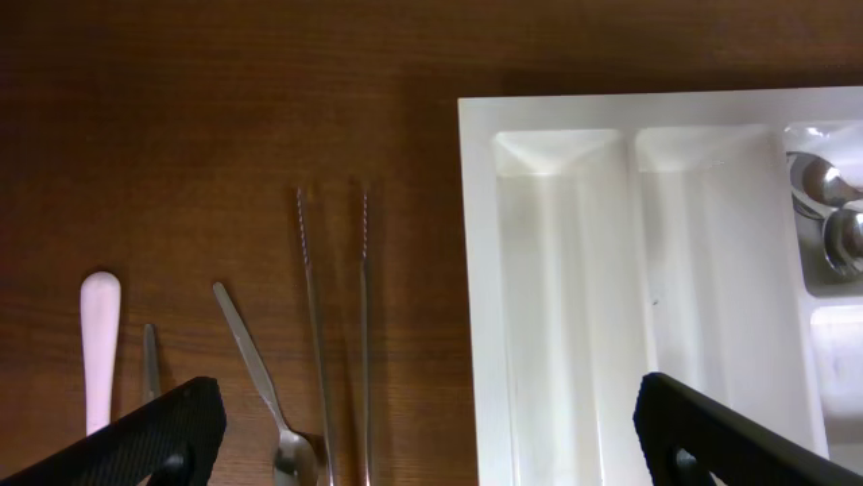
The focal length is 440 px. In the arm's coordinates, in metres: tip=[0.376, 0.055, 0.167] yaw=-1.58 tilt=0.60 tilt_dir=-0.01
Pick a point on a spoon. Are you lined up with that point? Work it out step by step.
Spoon: at (840, 238)
Going straight down, the gripper lands at: (429, 340)
Gap right in the picture ≈ 0.240 m
Gap up in the picture ≈ 0.061 m
Picture right, in the arm's axes = (cos(yaw), sin(yaw)) = (cos(-1.58), sin(-1.58)) = (-0.009, -1.000)
Picture up, in the arm's axes = (-sin(yaw), cos(yaw)) = (1.000, -0.009)
Move = gap right * picture right + gap up * picture up = 0.240 * (-0.009, -1.000) + 0.061 * (1.000, -0.009) = (0.059, -0.241) m
Target = tip + move = (0.376, 0.055) + (0.059, -0.241) = (0.435, -0.186) m
Length of the move = sqrt(0.059^2 + (-0.241)^2) = 0.248 m
Lined up (within 0.02 m)? 0.248 >= 0.02, so no
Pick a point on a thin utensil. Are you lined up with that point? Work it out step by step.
Thin utensil: at (301, 207)
Going straight down, the gripper lands at: (429, 340)
Gap right in the picture ≈ -0.082 m
Gap up in the picture ≈ 0.081 m
Picture right, in the arm's axes = (cos(yaw), sin(yaw)) = (cos(-1.58), sin(-1.58)) = (-0.009, -1.000)
Picture up, in the arm's axes = (-sin(yaw), cos(yaw)) = (1.000, -0.009)
Move = gap right * picture right + gap up * picture up = -0.082 * (-0.009, -1.000) + 0.081 * (1.000, -0.009) = (0.082, 0.081) m
Target = tip + move = (0.376, 0.055) + (0.082, 0.081) = (0.458, 0.136) m
Length of the move = sqrt(0.082^2 + 0.081^2) = 0.115 m
Lined up (within 0.02 m)? 0.115 >= 0.02, so no
